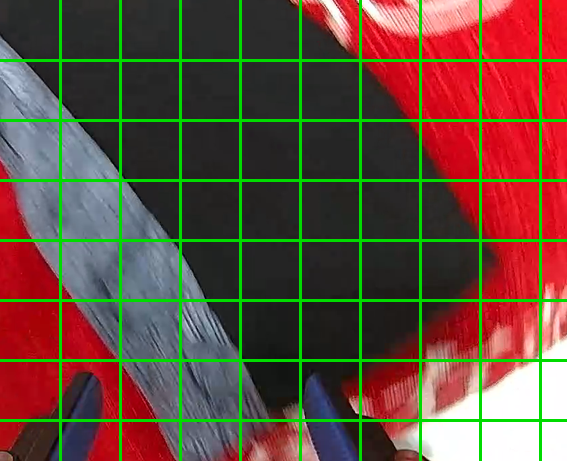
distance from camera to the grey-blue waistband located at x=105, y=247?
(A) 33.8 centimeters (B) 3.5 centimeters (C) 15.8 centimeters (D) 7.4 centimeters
C
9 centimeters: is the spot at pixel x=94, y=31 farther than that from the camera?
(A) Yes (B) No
A
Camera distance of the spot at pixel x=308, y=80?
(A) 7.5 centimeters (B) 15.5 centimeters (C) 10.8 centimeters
B
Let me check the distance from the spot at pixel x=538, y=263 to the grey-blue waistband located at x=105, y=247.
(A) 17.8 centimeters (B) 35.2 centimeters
A
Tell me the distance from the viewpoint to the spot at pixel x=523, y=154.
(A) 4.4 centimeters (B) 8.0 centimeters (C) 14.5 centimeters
C
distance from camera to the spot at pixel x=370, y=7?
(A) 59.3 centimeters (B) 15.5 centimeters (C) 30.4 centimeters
B
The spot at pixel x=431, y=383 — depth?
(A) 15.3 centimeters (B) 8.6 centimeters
A
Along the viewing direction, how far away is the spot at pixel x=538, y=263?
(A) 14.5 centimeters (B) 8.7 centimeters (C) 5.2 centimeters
A
